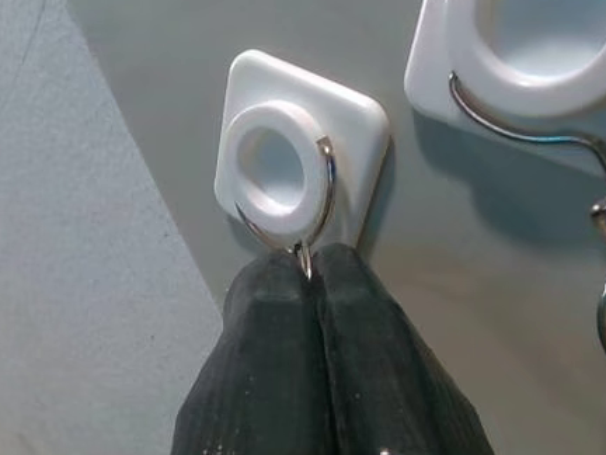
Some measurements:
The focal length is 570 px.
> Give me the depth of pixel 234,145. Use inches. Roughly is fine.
It's about 5in away.
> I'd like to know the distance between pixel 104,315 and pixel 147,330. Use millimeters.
Around 29mm.
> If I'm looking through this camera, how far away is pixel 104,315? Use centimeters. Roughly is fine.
Pixel 104,315 sits about 21cm away.
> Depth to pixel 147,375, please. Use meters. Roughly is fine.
Looks like 0.20m.
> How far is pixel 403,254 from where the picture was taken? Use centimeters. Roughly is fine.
Close to 11cm.
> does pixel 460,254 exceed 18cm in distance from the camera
No.
